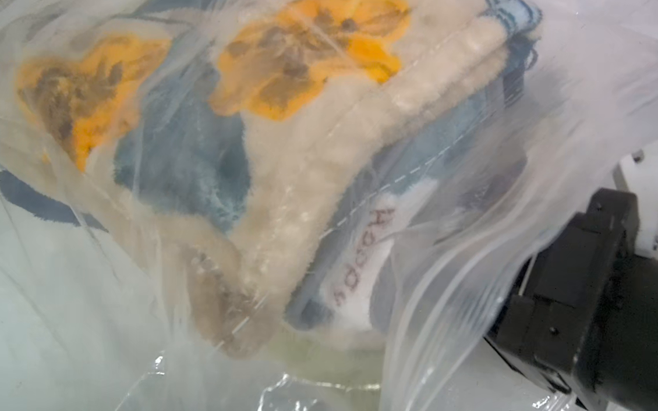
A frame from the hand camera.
How far is the folded blanket located at (301, 130) to the point at (16, 353) (cm)? Tell me briefly.
Answer: Just about 31 centimeters.
I'd like the distance from the camera to the folded blanket located at (301, 130). (Unit: cm) Tell me briefly.
Answer: About 17 centimeters.
How much distance separates the camera from the point at (80, 341) (cm)? Answer in a sentence.
Answer: Its depth is about 33 centimeters.
Need depth of the point at (309, 55) from the camera. (Unit: cm) Answer in a sentence.
Answer: It's 19 centimeters away.
What's the z-distance of the point at (156, 31) from the camera (cm)? Answer in a sentence.
Answer: The point at (156, 31) sits about 25 centimeters away.
Could you tell me how far apart the point at (99, 388) and the point at (74, 127) really are (cm)? Tell me briefly.
Answer: Approximately 17 centimeters.
Report the depth value at the point at (16, 353). (Unit: cm) Tell me briefly.
Answer: Somewhere near 34 centimeters.
How far off is the point at (265, 36) from the point at (156, 31) (cm)? Tell me briefly.
Answer: Just about 8 centimeters.
